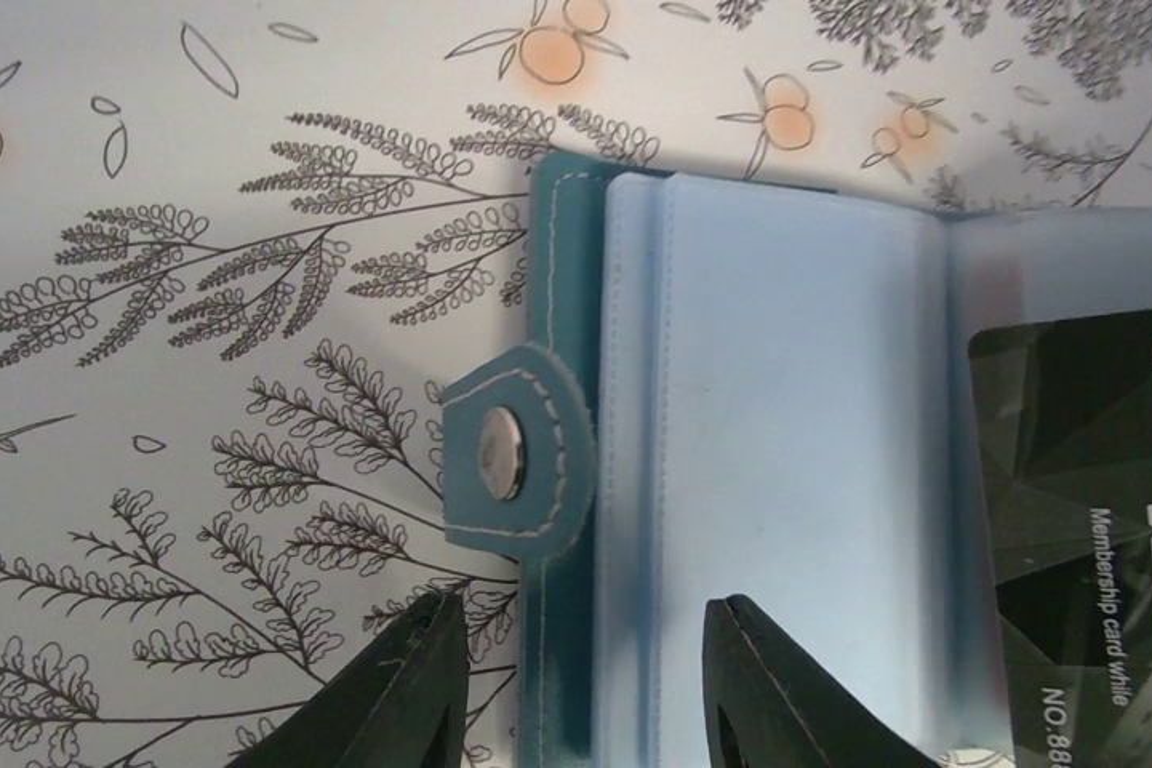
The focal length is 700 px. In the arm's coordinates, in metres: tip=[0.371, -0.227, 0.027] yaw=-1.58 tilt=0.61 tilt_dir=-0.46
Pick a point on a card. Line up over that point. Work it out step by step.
Card: at (1112, 416)
Going straight down, the gripper lands at: (569, 615)
Offset right in the picture: about 0.077 m
Offset up in the picture: about 0.029 m
Picture right, in the arm's axes = (cos(yaw), sin(yaw)) = (cos(-1.58), sin(-1.58)) = (-0.009, -1.000)
Picture up, in the arm's axes = (-sin(yaw), cos(yaw)) = (1.000, -0.009)
Move = offset right * picture right + offset up * picture up = 0.077 * (-0.009, -1.000) + 0.029 * (1.000, -0.009) = (0.028, -0.077) m
Goal = tip + move = (0.371, -0.227) + (0.028, -0.077) = (0.399, -0.304) m
Distance to move = sqrt(0.028^2 + (-0.077)^2) = 0.082 m
Already lined up (within 0.02 m)? 0.082 >= 0.02, so no
